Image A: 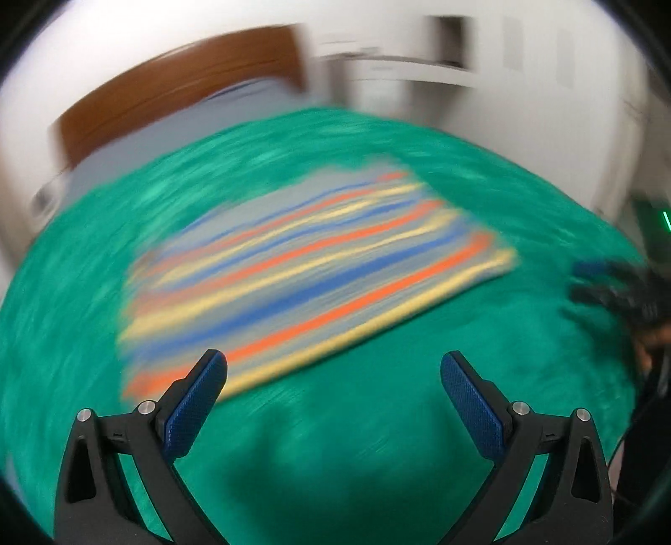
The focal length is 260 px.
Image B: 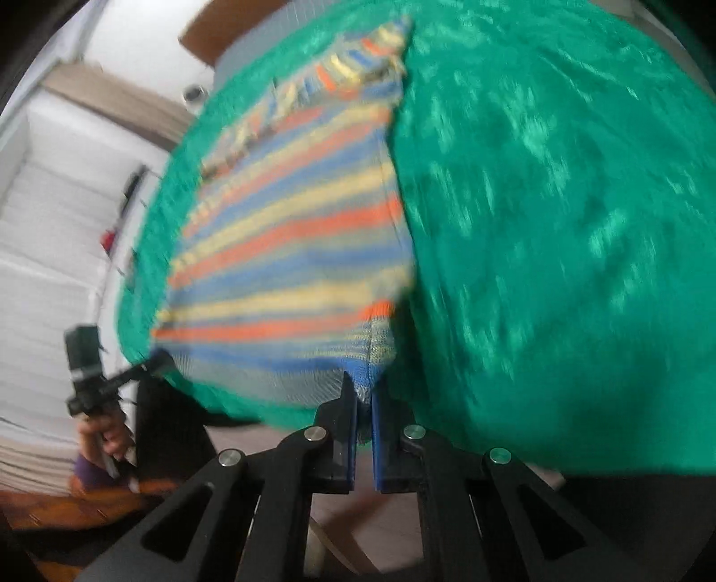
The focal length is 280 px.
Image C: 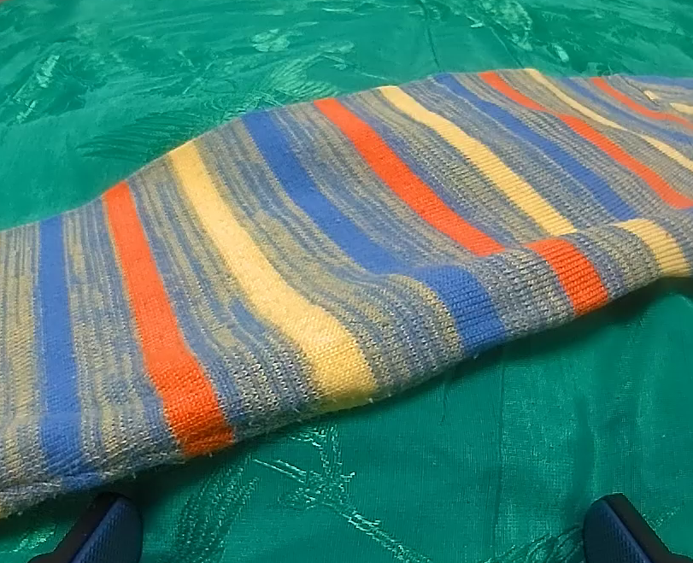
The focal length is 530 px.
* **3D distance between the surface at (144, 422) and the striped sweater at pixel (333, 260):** 60 mm
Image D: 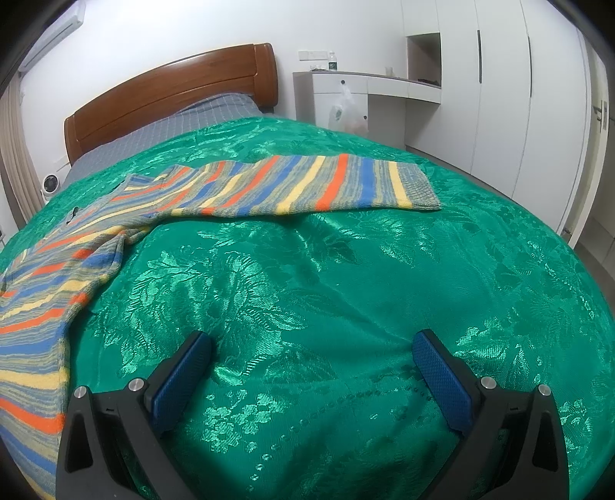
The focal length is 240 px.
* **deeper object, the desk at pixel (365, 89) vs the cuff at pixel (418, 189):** the desk
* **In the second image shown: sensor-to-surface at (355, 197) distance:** 189 mm
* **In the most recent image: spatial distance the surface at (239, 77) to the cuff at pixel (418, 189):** 1800 mm
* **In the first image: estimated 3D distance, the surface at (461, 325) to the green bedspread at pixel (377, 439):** 105 mm
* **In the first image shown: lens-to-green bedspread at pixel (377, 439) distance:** 128 mm
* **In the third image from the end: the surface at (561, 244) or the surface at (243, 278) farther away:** the surface at (243, 278)
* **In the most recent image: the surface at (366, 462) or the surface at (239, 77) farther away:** the surface at (239, 77)
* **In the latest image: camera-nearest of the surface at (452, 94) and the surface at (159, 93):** the surface at (159, 93)
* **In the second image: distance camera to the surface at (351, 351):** 117 mm
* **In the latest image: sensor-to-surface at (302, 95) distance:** 1439 mm
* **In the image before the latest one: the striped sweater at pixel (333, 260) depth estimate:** 127 mm
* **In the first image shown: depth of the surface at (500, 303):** 187 mm
